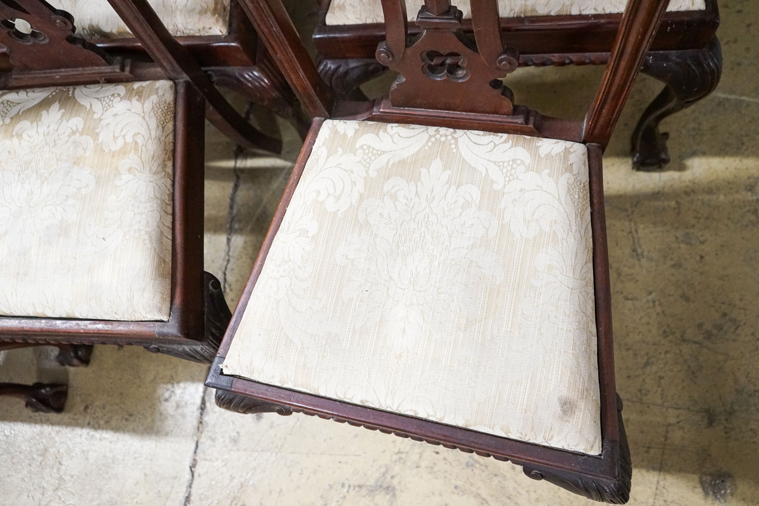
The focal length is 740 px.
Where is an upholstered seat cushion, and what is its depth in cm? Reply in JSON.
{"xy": [436, 281], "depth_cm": 98.3}
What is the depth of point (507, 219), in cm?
99.4
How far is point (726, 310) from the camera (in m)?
1.363
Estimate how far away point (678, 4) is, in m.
1.060
